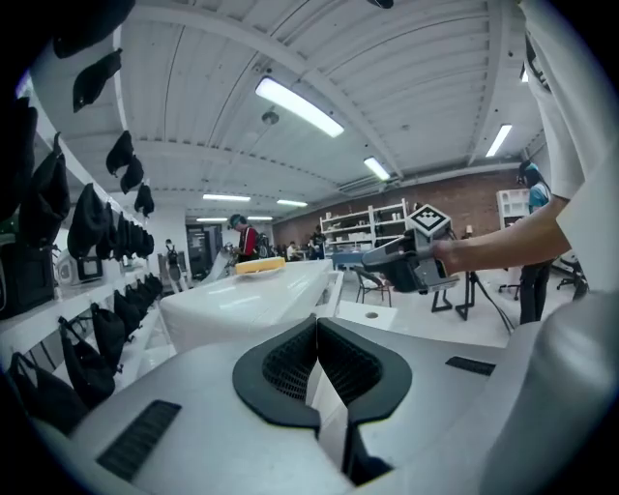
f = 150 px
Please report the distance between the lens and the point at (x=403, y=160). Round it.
~3.0 m.

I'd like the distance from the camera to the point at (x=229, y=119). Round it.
~1.5 m.

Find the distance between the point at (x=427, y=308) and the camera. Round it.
~1.7 m.

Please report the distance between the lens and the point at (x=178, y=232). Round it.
~3.6 m.

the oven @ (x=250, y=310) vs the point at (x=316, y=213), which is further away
The point at (x=316, y=213).

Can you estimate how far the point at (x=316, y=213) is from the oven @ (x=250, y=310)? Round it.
~5.2 m.

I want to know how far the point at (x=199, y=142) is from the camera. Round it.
~1.7 m.

